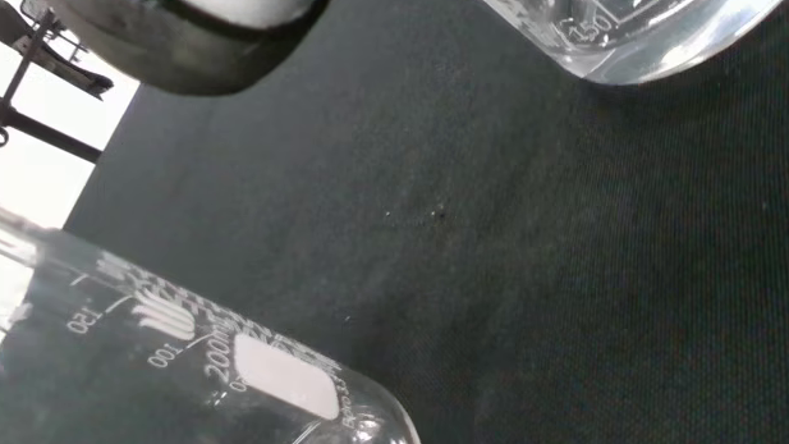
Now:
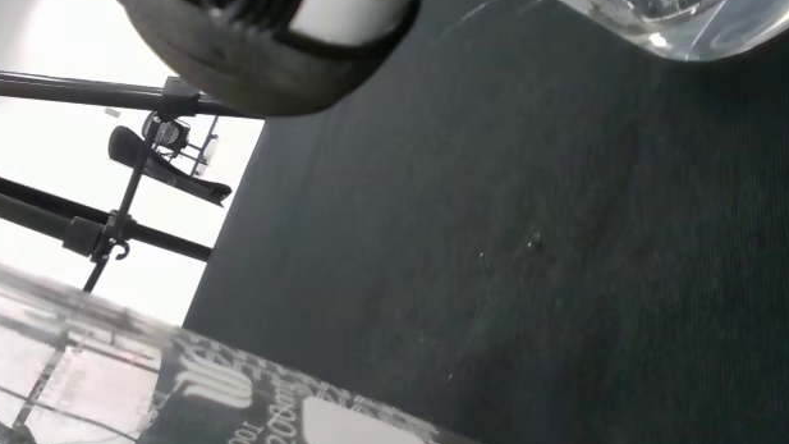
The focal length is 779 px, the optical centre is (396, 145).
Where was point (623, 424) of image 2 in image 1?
[493, 377]
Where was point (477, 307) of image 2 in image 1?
[378, 260]
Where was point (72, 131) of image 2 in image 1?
out of view
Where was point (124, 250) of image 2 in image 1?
[3, 138]
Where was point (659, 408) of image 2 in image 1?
[524, 369]
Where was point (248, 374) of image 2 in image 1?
[188, 309]
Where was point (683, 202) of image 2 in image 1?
[568, 202]
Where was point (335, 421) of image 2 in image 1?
[262, 357]
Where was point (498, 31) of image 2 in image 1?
[426, 3]
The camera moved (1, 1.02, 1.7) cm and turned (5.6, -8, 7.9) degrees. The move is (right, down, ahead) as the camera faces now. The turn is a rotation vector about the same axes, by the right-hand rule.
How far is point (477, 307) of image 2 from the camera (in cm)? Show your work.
Same point in image 1: (378, 260)
Lens distortion: small
Without the rotation = (378, 260) rotated by (-5.6, 8, -7.9) degrees = (510, 334)
Disparity in x = 510 − 477 = 33 px
Pixels from centre = 510 − 396 = 114 px
Depth = (focal length × move right − pixels from centre × move ahead) ÷ disparity = (779 × 1 − 114 × 1.7) ÷ 33 = (779 − 193.8) ÷ 33 = 585.2 ÷ 33 = 17.7 cm
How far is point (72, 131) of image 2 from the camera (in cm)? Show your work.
Same point in image 1: out of view, so can't triangulate
Estimated depth ≈ 404.5 cm
